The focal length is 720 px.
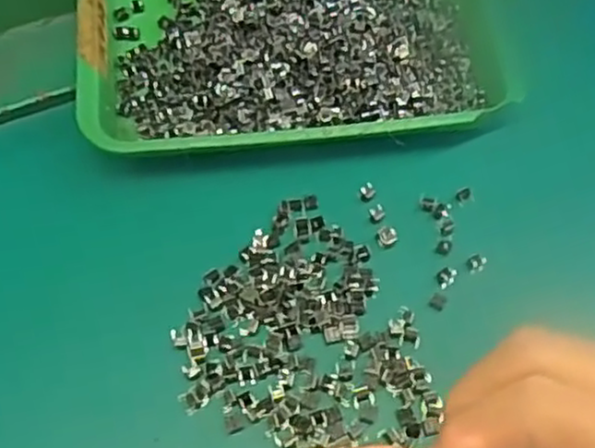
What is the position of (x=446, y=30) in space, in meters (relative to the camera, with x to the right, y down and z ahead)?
(0.081, -0.105, 0.391)

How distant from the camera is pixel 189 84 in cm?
36.6

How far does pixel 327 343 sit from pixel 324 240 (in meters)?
0.05

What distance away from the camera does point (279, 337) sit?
0.30 m

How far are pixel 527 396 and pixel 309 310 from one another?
0.439 feet

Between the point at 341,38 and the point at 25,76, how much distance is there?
171 mm

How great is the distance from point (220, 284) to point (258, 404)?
0.06m

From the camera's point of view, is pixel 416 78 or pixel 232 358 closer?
pixel 232 358

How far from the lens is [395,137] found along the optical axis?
34.5cm

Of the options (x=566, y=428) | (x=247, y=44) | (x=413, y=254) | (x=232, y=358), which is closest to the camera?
(x=566, y=428)

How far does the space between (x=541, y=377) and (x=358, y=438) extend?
11.0cm

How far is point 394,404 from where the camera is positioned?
291 millimetres

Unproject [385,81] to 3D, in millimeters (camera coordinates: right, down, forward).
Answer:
(44, -71, 363)

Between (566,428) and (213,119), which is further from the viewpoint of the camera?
(213,119)

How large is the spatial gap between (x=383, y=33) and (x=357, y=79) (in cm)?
3.8

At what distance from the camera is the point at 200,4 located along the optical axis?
1.294 ft

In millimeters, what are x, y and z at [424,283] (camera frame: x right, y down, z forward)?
(58, 27, 321)

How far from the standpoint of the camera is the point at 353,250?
32.8cm

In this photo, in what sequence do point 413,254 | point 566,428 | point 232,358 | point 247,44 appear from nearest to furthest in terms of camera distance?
point 566,428
point 232,358
point 413,254
point 247,44

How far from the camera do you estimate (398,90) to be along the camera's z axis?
14.40 inches

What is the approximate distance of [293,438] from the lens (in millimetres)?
282

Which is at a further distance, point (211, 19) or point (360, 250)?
point (211, 19)

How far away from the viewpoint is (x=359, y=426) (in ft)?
0.94
